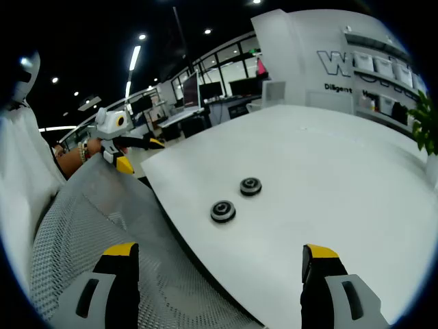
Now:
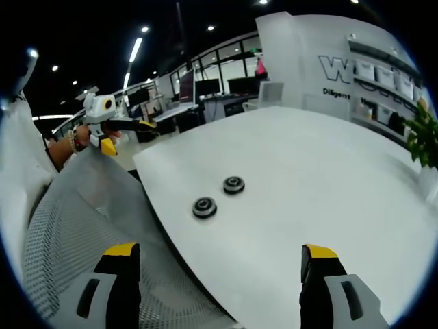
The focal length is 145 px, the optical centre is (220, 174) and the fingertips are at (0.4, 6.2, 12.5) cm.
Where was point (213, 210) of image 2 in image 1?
[232, 214]
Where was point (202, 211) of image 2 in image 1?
[221, 215]
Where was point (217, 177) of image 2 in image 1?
[232, 179]
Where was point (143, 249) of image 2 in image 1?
[157, 254]
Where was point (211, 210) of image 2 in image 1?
[230, 213]
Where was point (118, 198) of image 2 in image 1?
[131, 206]
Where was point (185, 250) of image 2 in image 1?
[204, 255]
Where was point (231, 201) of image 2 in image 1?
[249, 203]
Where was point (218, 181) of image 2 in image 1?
[234, 184]
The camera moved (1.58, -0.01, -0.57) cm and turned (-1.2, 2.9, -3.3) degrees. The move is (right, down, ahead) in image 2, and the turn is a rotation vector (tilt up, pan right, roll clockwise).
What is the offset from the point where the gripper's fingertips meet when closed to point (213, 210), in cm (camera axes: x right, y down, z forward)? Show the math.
In image 1: (232, 214)
Lens distortion: small
Without the rotation = (232, 214) rotated by (1.2, -2.9, 3.3) degrees = (222, 211)
Parallax in x = 222 - 213 = 9 px, too small to triangulate
Estimated depth ≈ 23.9 cm
Right of the camera ≈ -1.3 cm
Down from the camera ≈ 6.0 cm
From the fingertips = (right, down, depth) - fingertips = (-1.3, 6.0, 23.9) - (0.4, 6.2, 12.5) = (-1.7, -0.2, 11.4) cm
Is that point where the fingertips would close? no
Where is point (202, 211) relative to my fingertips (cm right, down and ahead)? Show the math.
In image 1: (221, 215)
Lens distortion: small
Without the rotation = (221, 215) rotated by (1.2, -2.9, 3.3) degrees = (211, 212)
Parallax in x = 211 - 202 = 9 px, too small to triangulate
Estimated depth ≈ 23.5 cm
Right of the camera = (x - centre x) · depth / focal length = (202 - 220) · 23.5 / 145 = -2.9 cm
Down from the camera = (y - centre y) · depth / focal length = (211 - 174) · 23.5 / 145 = 6.0 cm
From the fingertips = (right, down, depth) - fingertips = (-2.9, 6.0, 23.5) - (0.4, 6.2, 12.5) = (-3.3, -0.2, 11.0) cm
Is that point where the fingertips would close? no
